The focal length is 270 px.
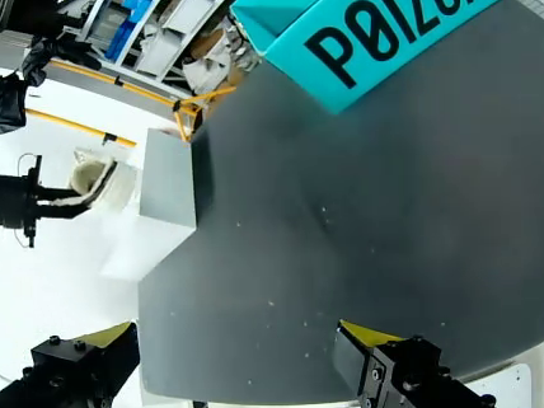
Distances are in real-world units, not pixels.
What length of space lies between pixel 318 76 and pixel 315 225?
201 millimetres

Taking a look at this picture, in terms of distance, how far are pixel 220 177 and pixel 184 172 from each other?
14.3 cm

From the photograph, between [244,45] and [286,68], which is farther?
[244,45]

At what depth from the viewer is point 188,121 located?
233.4 centimetres

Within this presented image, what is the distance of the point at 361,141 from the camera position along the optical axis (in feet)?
1.13

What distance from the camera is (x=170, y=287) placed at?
60.6 centimetres

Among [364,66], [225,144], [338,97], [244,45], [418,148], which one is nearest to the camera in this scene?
[418,148]

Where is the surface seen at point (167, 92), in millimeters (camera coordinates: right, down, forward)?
(-986, -1128, 2337)

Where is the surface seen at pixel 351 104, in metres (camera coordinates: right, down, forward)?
(0.121, -0.150, 0.373)

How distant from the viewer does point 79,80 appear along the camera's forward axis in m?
1.68

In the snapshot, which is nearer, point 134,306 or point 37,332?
point 37,332

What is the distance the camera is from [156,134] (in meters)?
0.66

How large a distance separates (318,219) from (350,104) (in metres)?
0.18

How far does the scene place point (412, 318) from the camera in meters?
0.24

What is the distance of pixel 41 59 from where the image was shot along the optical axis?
1207 millimetres

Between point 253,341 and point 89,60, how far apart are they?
2.23 metres

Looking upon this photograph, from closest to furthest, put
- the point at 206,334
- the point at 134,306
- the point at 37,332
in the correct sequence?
1. the point at 206,334
2. the point at 37,332
3. the point at 134,306

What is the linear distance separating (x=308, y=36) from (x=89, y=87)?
2316mm

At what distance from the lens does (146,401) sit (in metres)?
0.89

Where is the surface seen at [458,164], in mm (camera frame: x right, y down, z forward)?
(208, -49, 244)

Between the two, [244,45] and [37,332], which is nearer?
[37,332]

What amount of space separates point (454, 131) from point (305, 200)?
0.756 ft

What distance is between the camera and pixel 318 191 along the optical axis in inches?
14.88
